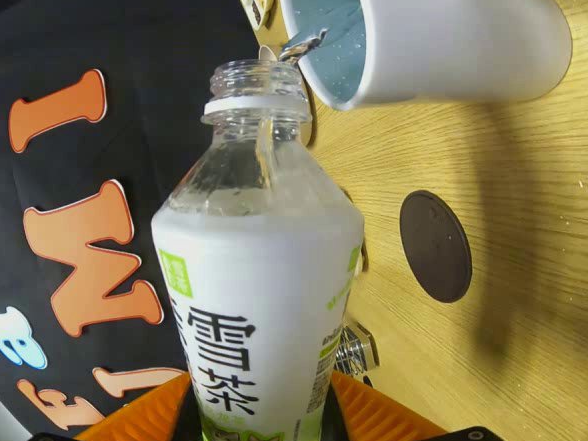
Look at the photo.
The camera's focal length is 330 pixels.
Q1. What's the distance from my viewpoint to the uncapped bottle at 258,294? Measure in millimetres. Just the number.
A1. 77

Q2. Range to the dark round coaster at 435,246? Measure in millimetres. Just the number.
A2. 300

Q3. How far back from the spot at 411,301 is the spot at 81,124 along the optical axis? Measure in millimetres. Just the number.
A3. 213

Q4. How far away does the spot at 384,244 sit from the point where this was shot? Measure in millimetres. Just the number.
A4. 404

